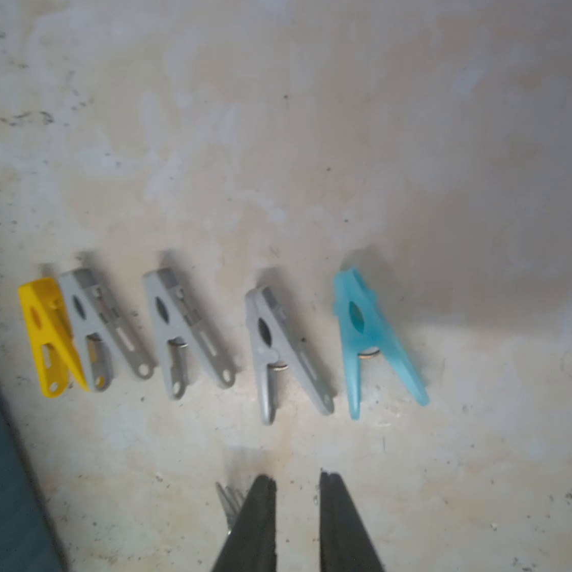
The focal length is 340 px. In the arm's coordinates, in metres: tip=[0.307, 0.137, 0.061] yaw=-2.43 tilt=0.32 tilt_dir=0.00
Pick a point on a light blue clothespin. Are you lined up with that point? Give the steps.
Light blue clothespin: at (365, 332)
Going straight down, the gripper lands at: (328, 386)
Offset right in the image: about 0.014 m
Offset up in the image: about 0.024 m
Image right, in the arm's axes = (cos(yaw), sin(yaw)) = (cos(-2.43), sin(-2.43)) = (-0.757, -0.653)
Image up, in the arm's axes = (-sin(yaw), cos(yaw)) = (0.653, -0.757)
Move = offset right * image right + offset up * image up = 0.014 * (-0.757, -0.653) + 0.024 * (0.653, -0.757) = (0.005, -0.027) m
New position = tip + move = (0.307, 0.137) + (0.005, -0.027) = (0.312, 0.110) m
Length of the move = sqrt(0.005^2 + (-0.027)^2) = 0.027 m
Lined up (within 0.02 m)? 0.027 >= 0.02, so no
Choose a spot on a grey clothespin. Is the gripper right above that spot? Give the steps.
Grey clothespin: at (277, 347)
Going straight down, the gripper lands at: (328, 386)
Offset right in the image: about -0.020 m
Offset up in the image: about 0.015 m
Image right, in the arm's axes = (cos(yaw), sin(yaw)) = (cos(-2.43), sin(-2.43)) = (-0.757, -0.653)
Image up, in the arm's axes = (-sin(yaw), cos(yaw)) = (0.653, -0.757)
Move = offset right * image right + offset up * image up = -0.020 * (-0.757, -0.653) + 0.015 * (0.653, -0.757) = (0.025, 0.002) m
New position = tip + move = (0.307, 0.137) + (0.025, 0.002) = (0.332, 0.139) m
Length of the move = sqrt(0.025^2 + 0.002^2) = 0.025 m
Lined up (within 0.02 m)? 0.025 >= 0.02, so no
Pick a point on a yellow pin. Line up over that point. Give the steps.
Yellow pin: at (43, 306)
Going straight down, the gripper lands at: (328, 386)
Offset right in the image: about -0.129 m
Offset up in the image: about 0.022 m
Image right, in the arm's axes = (cos(yaw), sin(yaw)) = (cos(-2.43), sin(-2.43)) = (-0.757, -0.653)
Image up, in the arm's axes = (-sin(yaw), cos(yaw)) = (0.653, -0.757)
Move = offset right * image right + offset up * image up = -0.129 * (-0.757, -0.653) + 0.022 * (0.653, -0.757) = (0.112, 0.068) m
New position = tip + move = (0.307, 0.137) + (0.112, 0.068) = (0.419, 0.205) m
Length of the move = sqrt(0.112^2 + 0.068^2) = 0.131 m
Lined up already (within 0.02 m)? 0.131 >= 0.02, so no
